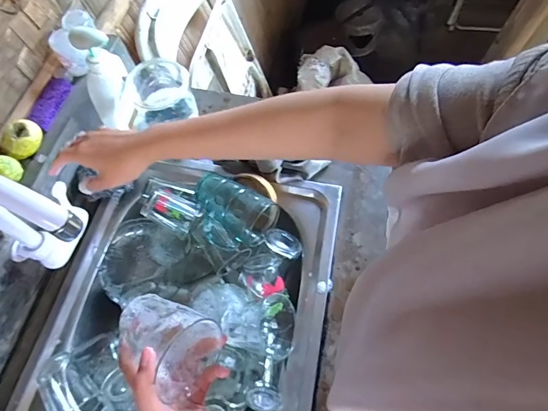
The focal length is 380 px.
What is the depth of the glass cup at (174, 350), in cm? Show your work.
Edge pixels: (119, 322), (216, 361)
Real size: about 10.5 cm
Apparent size = sqrt((216 - 119)^2 + (361 - 322)^2) = 105 px
Distance from the camera = focal length * real size / apparent size = 380 * 10.5 / 105 = 38.0 cm
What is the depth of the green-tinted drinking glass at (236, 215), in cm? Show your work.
Edge pixels: (203, 176), (266, 232)
Real size: about 13.2 cm
Apparent size = sqrt((266 - 203)^2 + (232 - 176)^2) = 84 px
Distance from the camera = focal length * real size / apparent size = 380 * 13.2 / 84 = 59.7 cm
